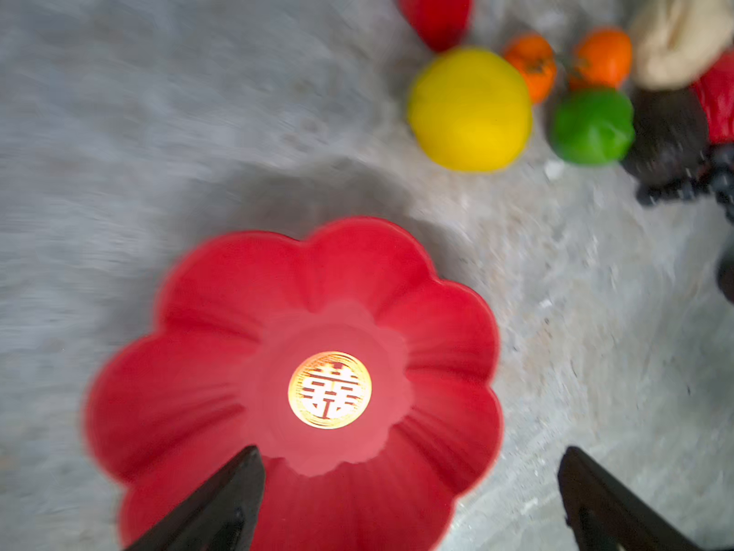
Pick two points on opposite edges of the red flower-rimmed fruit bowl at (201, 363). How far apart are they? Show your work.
Actual span ≈ 23.7 cm
Opposite edges: (93, 383), (491, 383)
Span in pixels = 491 − 93 = 398 px
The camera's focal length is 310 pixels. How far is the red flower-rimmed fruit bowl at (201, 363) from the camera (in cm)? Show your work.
Distance = focal length × actual span / span in pixels = 310 × 23.7 / 398 = 18.5 cm
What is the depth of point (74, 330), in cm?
19.5
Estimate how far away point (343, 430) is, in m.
0.257
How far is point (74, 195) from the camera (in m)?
0.185
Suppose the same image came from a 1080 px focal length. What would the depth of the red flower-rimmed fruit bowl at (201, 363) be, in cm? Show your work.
Distance = focal length × actual span / span in pixels = 1080 × 23.7 / 398 = 64.3 cm
